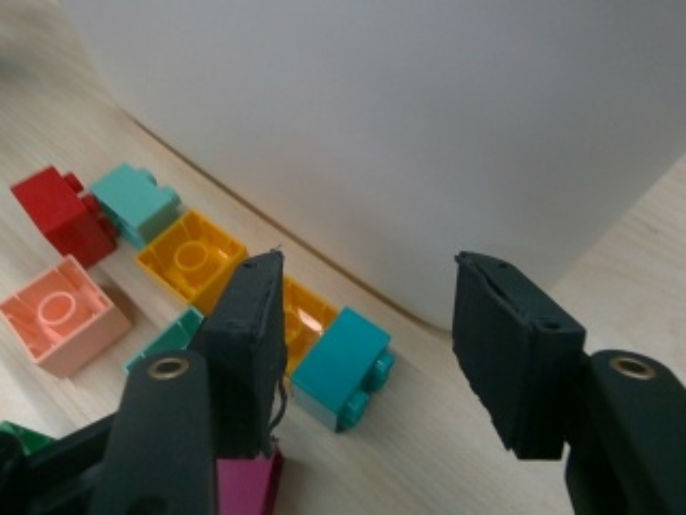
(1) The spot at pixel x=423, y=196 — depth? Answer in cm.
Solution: The camera is 12.7 centimetres from the spot at pixel x=423, y=196.
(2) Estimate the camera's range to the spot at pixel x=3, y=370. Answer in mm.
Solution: 176 millimetres, roughly.
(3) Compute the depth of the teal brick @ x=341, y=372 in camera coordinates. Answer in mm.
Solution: Roughly 149 millimetres.
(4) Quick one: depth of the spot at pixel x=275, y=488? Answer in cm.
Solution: Maybe 14.9 centimetres.
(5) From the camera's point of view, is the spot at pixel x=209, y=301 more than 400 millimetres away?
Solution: no
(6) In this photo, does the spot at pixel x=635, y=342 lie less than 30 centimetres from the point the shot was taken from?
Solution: yes
